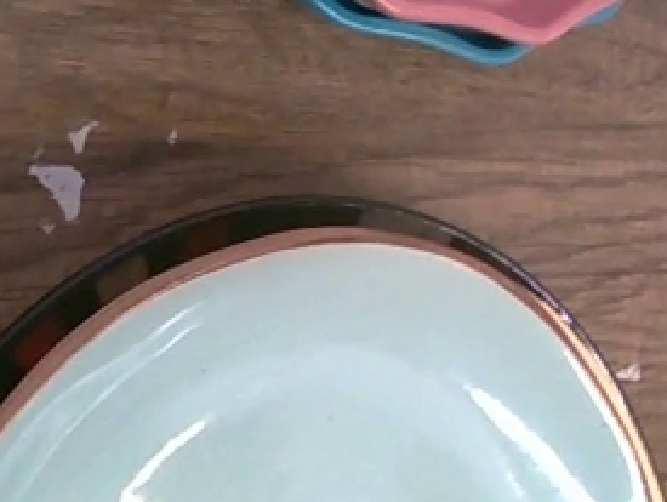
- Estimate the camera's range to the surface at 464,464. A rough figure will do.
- approx. 0.24 meters
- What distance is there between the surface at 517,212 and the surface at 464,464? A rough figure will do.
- approx. 0.09 meters
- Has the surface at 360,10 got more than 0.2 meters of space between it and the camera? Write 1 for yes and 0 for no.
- 1
